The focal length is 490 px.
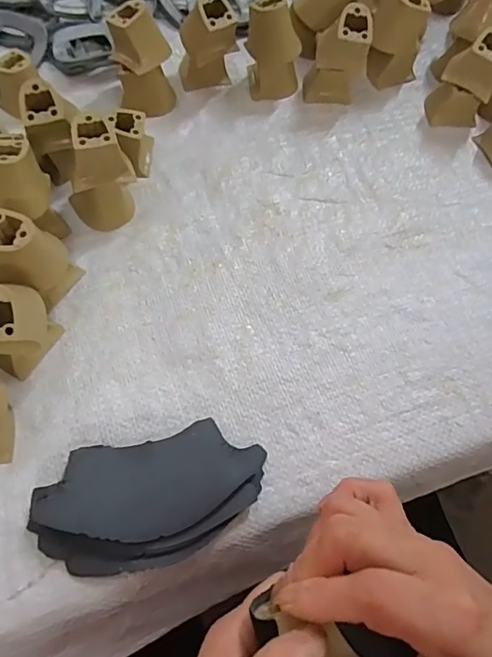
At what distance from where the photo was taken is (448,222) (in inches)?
15.62

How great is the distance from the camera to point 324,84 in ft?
1.479

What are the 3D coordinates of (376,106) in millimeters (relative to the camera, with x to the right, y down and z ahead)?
(119, -202, 452)

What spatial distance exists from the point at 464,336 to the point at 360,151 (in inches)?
7.08

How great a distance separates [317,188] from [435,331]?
0.489 ft

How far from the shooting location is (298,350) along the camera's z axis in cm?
34.5

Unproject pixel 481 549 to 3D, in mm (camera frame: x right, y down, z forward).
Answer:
(458, 430, 959)

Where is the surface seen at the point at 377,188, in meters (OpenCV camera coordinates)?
(0.108, -0.115, 0.407)

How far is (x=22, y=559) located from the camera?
0.908ft

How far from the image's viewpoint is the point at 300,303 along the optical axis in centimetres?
36.1

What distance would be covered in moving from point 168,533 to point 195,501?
0.022 meters

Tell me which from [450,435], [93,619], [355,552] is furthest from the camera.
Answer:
[450,435]

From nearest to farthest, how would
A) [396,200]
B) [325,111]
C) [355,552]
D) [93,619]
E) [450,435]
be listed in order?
[355,552] → [93,619] → [450,435] → [396,200] → [325,111]

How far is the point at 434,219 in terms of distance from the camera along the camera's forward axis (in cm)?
39.7

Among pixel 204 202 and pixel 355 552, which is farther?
pixel 204 202

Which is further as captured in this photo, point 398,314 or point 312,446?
point 398,314

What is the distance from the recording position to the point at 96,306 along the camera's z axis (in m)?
0.348

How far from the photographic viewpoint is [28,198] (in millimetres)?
324

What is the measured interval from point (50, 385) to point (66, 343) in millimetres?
30

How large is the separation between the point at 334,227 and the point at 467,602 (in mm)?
275

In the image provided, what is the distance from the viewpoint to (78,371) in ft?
1.072

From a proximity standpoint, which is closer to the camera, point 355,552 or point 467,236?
point 355,552
